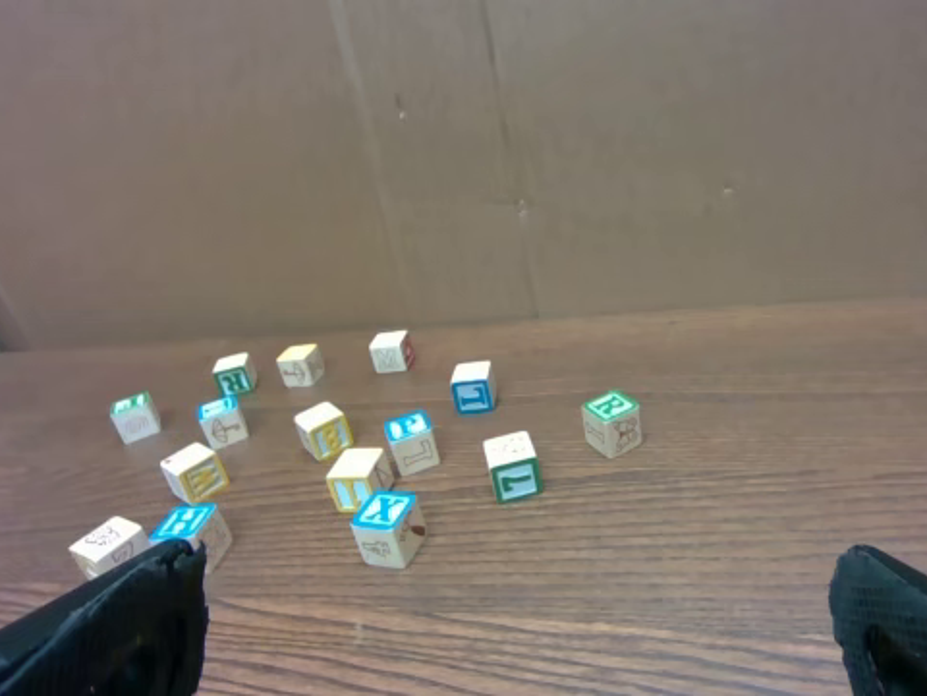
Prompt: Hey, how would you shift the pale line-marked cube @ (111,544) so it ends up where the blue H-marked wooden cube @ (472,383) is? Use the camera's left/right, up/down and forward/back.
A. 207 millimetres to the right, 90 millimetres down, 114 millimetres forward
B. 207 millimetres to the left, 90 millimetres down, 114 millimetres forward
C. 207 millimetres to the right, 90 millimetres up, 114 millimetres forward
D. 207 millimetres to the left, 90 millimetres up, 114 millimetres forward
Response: C

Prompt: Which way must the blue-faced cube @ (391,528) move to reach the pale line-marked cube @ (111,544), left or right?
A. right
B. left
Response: B

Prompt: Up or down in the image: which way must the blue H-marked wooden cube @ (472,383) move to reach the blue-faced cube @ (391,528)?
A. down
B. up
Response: A

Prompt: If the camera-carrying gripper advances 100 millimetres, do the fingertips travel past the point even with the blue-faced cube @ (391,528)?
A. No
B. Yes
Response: A

